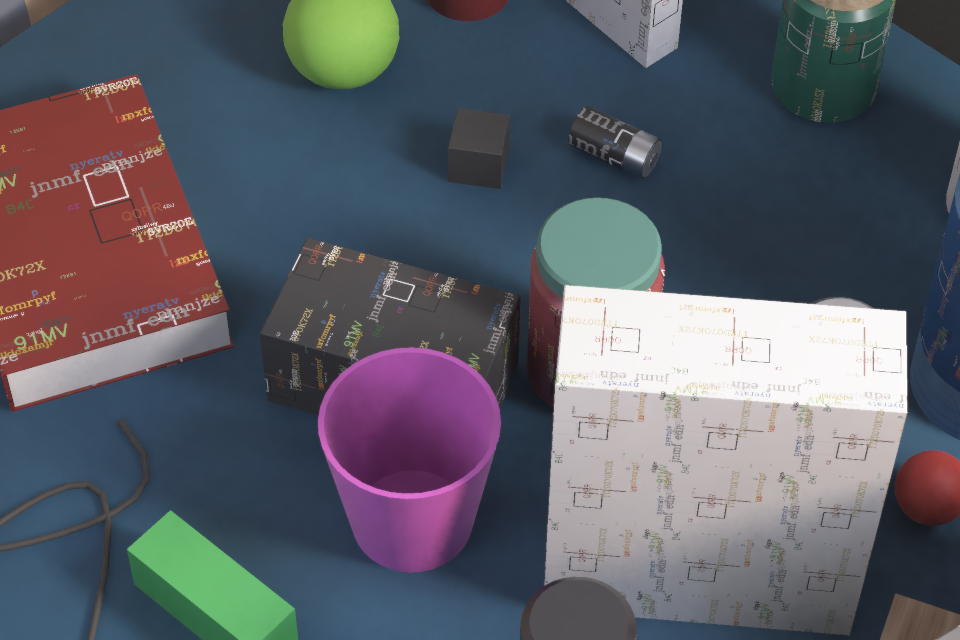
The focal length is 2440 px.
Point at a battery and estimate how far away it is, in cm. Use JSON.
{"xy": [615, 142], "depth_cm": 143.1}
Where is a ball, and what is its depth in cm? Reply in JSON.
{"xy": [929, 487], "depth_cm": 127.3}
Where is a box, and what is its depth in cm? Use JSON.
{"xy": [723, 453], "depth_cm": 113.8}
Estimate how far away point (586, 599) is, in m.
1.119
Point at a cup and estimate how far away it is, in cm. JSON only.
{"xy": [408, 449], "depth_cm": 130.4}
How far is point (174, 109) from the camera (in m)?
1.475
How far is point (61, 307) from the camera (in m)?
1.341
